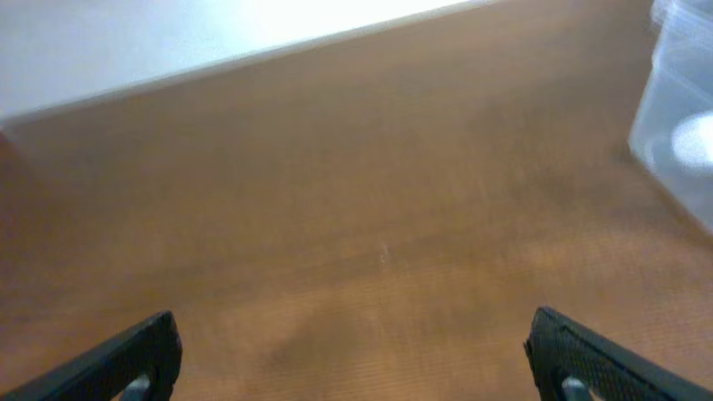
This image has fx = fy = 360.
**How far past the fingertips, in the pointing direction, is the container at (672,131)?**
14.0 centimetres

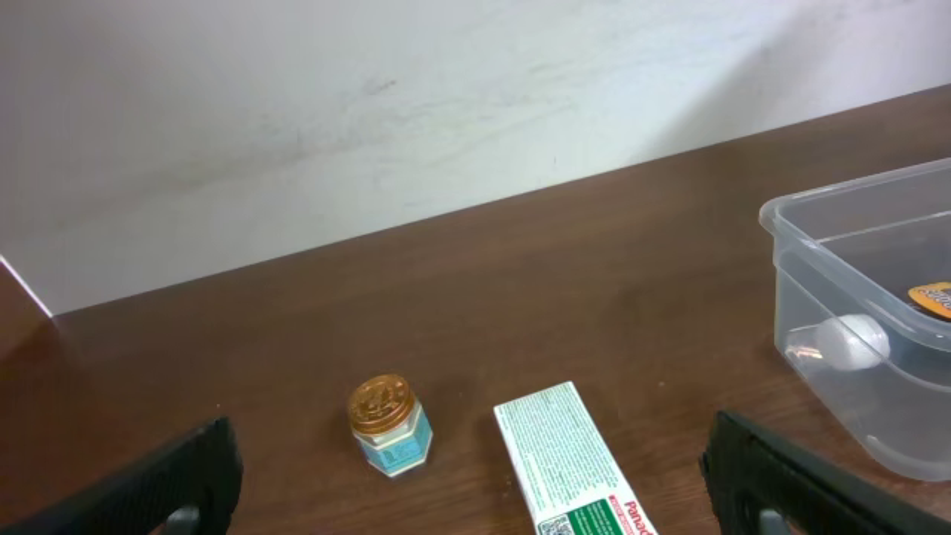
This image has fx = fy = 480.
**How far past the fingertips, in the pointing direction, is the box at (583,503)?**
8.0 centimetres

